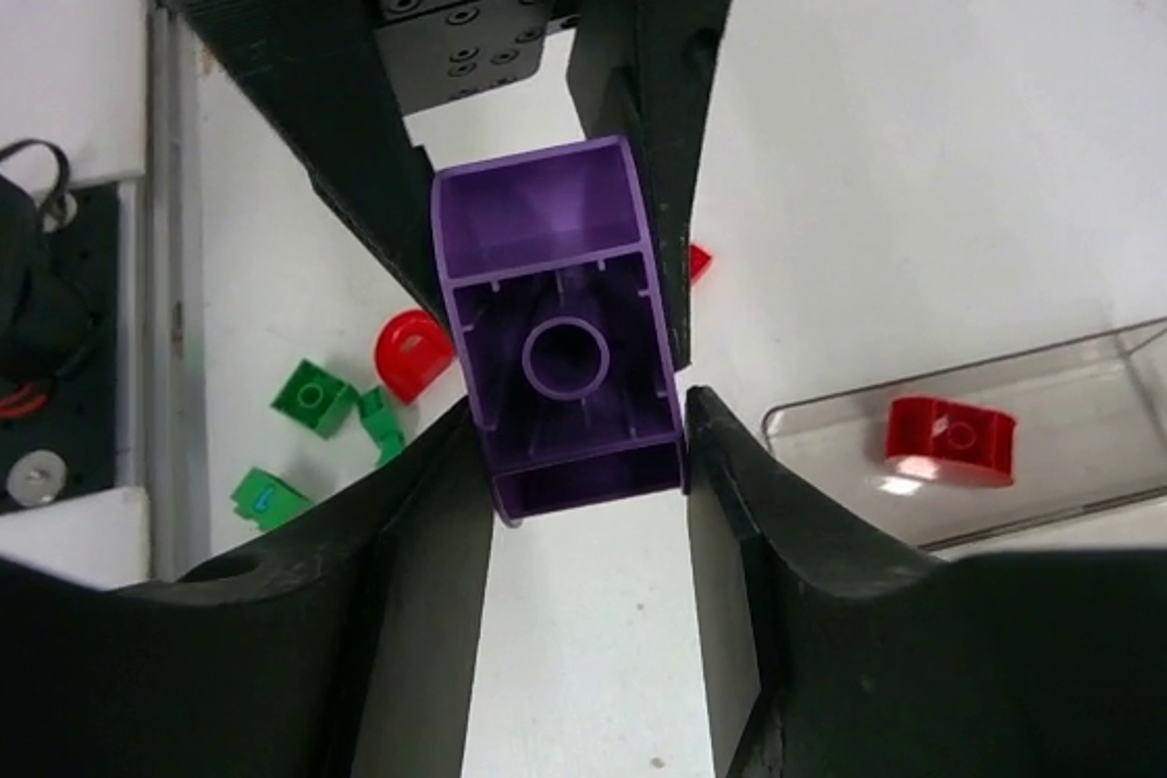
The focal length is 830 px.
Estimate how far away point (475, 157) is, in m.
0.52
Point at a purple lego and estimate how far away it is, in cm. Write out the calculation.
Position in the image: (541, 238)
Opposite edges: (524, 155), (594, 501)
Apparent span = √((594 − 524)² + (501 − 155)²) = 353 px
Physical span ≈ 6.0 cm
Distance = focal length × physical span / apparent span = 830 × 6.0 / 353 = 14.1 cm
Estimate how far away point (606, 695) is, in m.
0.40
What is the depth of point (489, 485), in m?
0.13
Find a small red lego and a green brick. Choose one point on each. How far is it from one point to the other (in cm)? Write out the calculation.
Small red lego: pixel (939, 439), depth ≈ 40.6 cm
Green brick: pixel (315, 398), depth ≈ 45.0 cm
Offset across the image ≈ 32.6 cm
Depth offset = 45.0 − 40.6 = 4.4 cm
Total distance = √(offset across the image² + depth offset²) = √(32.6² + 4.4²) = 32.9 cm
